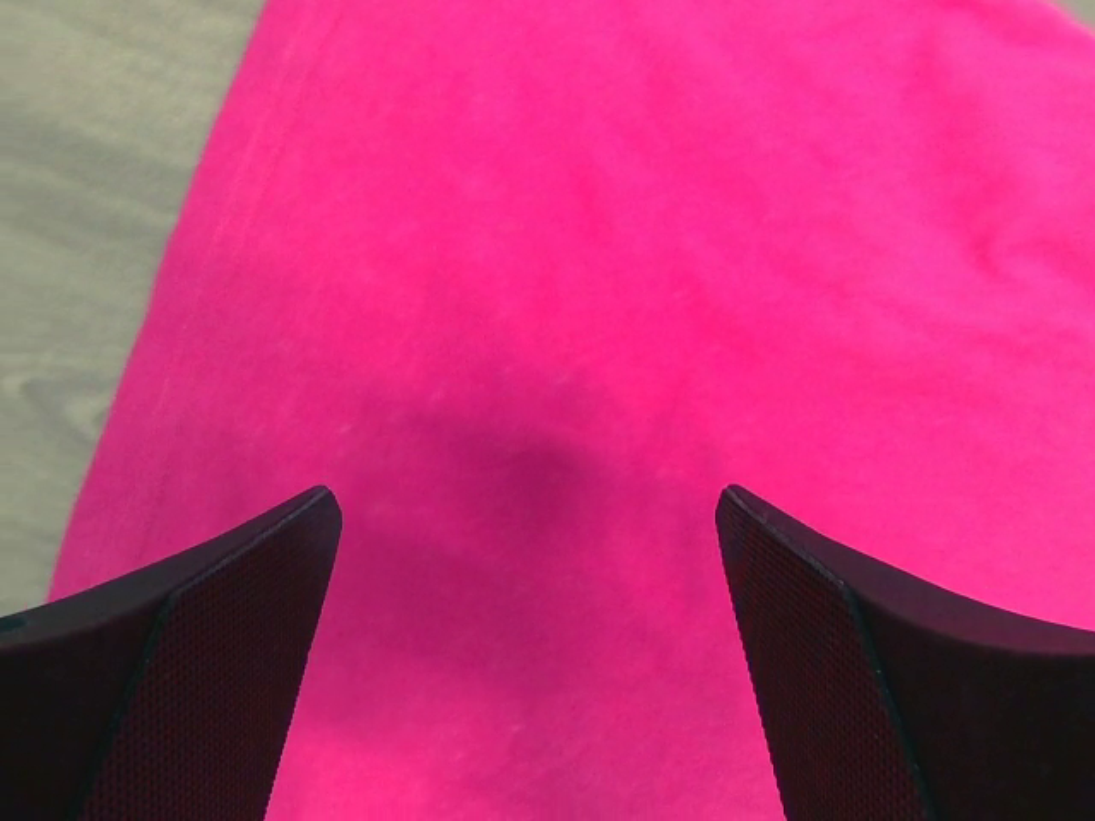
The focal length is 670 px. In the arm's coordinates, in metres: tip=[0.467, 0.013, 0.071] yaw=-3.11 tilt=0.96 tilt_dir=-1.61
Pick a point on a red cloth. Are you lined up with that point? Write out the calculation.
Red cloth: pixel (526, 274)
Spot straight below the gripper: (514, 495)
Offset right in the picture ≈ 0.003 m
Offset up in the picture ≈ 0.066 m
Picture right, in the arm's axes = (cos(yaw), sin(yaw)) = (cos(-3.11), sin(-3.11)) = (-1.000, -0.032)
Picture up, in the arm's axes = (-sin(yaw), cos(yaw)) = (0.032, -1.000)
Move = offset right × picture right + offset up × picture up = 0.003 × (-1.000, -0.032) + 0.066 × (0.032, -1.000) = (-0.001, -0.066) m
Target = tip + move = (0.467, 0.013) + (-0.001, -0.066) = (0.466, -0.053) m
Length of the move = √((-0.001)² + (-0.066)²) = 0.066 m
Lined up (within 0.02 m)? 0.066 ≥ 0.02, so no
